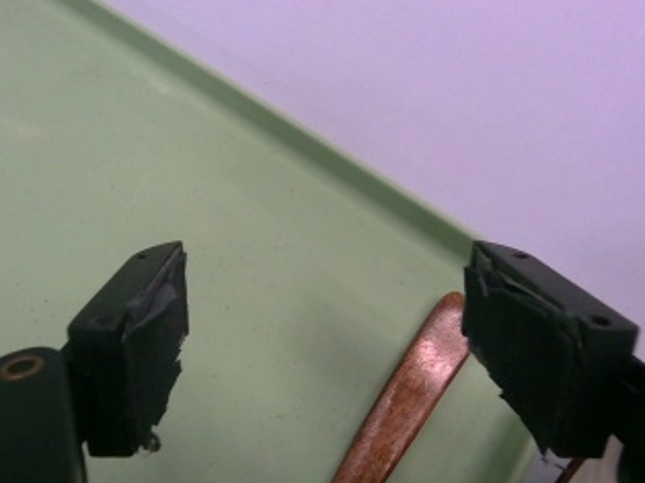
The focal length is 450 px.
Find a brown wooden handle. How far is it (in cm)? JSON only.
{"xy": [436, 354], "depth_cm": 13.7}
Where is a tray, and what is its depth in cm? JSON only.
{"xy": [60, 149], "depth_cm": 17.4}
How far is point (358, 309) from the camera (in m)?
0.148
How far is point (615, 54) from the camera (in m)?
0.203
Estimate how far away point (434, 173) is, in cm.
17.5
